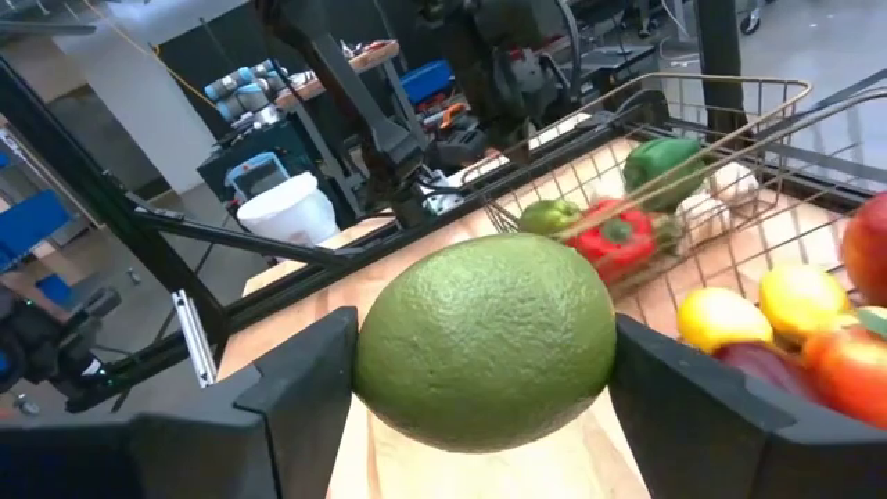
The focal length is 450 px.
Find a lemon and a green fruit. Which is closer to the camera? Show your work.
Lemon: pixel (722, 319), depth ≈ 32.0 cm
Green fruit: pixel (488, 337), depth ≈ 8.6 cm
Depths: 8.6 < 32.0
Answer: green fruit
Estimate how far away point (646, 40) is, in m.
3.556
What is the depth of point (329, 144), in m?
2.844
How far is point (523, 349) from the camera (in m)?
0.086
